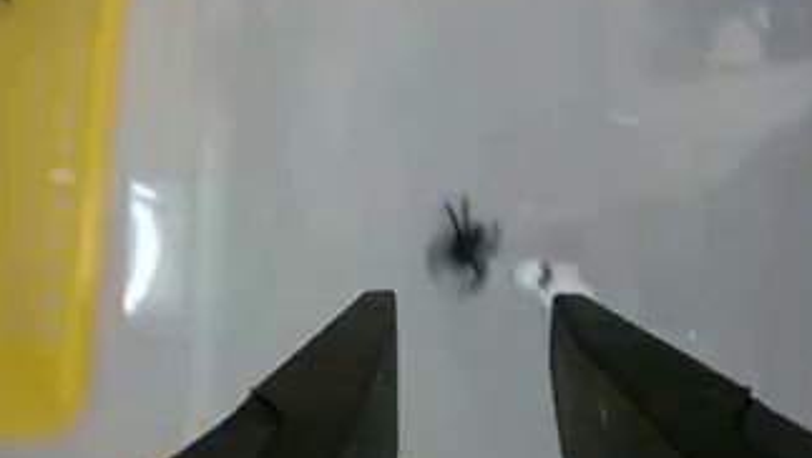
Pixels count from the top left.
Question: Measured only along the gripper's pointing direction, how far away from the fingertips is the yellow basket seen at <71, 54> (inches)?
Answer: 3.7

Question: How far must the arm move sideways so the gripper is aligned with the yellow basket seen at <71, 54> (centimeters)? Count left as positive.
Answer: +8.9

